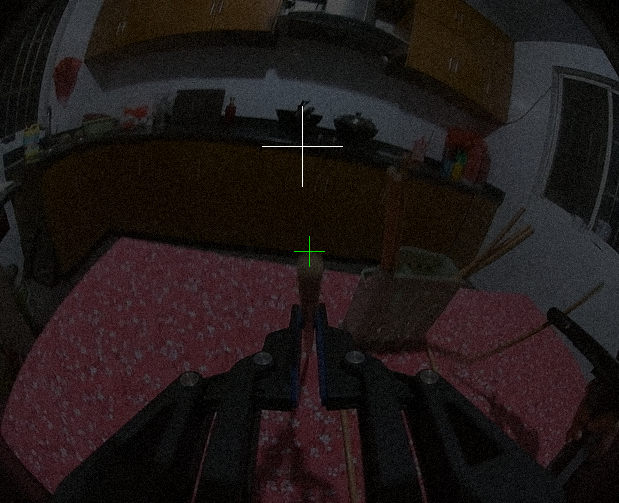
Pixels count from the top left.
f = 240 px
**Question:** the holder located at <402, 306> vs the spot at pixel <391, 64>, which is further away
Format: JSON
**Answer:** {"estimate": "spot at pixel <391, 64>"}

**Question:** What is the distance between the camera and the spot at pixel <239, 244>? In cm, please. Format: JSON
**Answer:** {"estimate_cm": 153}

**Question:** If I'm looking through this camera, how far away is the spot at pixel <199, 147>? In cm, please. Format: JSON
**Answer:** {"estimate_cm": 117}

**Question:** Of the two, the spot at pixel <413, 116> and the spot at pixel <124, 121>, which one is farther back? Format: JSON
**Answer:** {"estimate": "spot at pixel <413, 116>"}

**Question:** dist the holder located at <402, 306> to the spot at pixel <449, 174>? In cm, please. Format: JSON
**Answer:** {"estimate_cm": 200}

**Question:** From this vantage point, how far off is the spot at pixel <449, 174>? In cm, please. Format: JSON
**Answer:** {"estimate_cm": 176}

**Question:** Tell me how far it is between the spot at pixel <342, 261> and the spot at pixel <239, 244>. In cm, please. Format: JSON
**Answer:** {"estimate_cm": 74}

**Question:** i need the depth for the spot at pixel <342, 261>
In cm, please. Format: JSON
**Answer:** {"estimate_cm": 171}

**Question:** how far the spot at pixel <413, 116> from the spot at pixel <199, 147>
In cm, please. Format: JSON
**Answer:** {"estimate_cm": 170}

